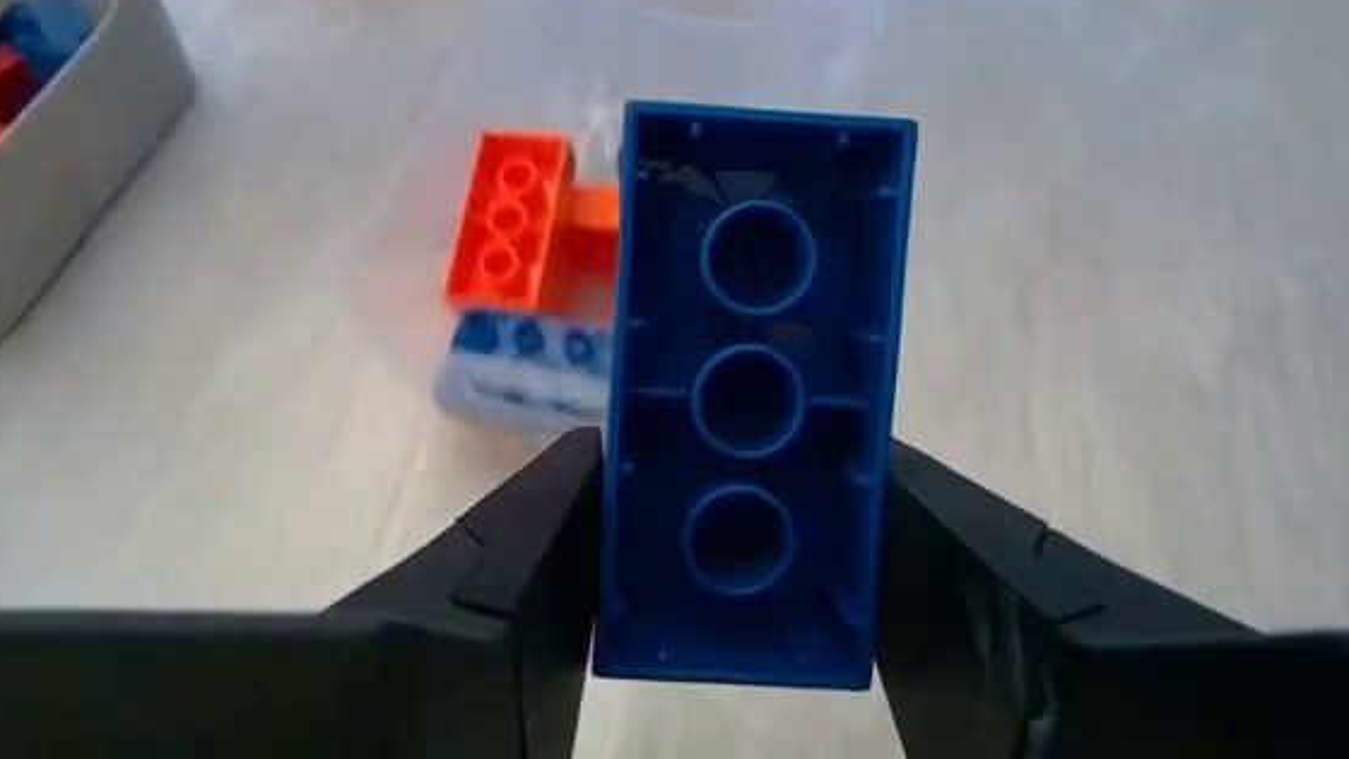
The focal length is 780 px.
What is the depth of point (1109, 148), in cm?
34.2
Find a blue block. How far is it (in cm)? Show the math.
Pixel: (767, 191)
Opposite edges: (736, 681), (771, 111)
Size in pixels = sqrt((771 - 736)^2 + (681 - 111)^2) = 571 px
True size ≈ 6.3 cm
Depth = focal length * true size / size in pixels = 780 * 6.3 / 571 = 8.6 cm
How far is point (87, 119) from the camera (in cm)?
32.1
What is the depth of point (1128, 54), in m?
0.374
